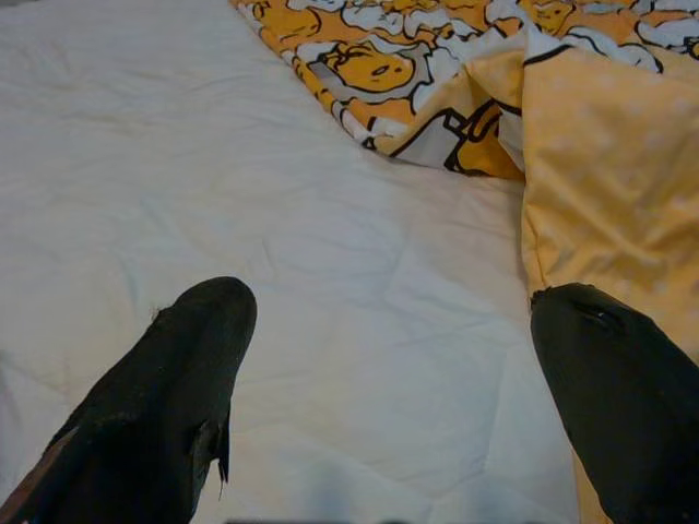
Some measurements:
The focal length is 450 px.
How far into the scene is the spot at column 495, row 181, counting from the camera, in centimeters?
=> 42.8
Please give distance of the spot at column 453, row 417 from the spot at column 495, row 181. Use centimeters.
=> 24.2
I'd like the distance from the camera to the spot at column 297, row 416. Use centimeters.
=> 27.3
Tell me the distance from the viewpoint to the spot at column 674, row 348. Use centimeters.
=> 7.0
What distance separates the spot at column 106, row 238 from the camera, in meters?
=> 0.381
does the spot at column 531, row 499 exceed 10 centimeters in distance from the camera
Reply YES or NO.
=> YES.
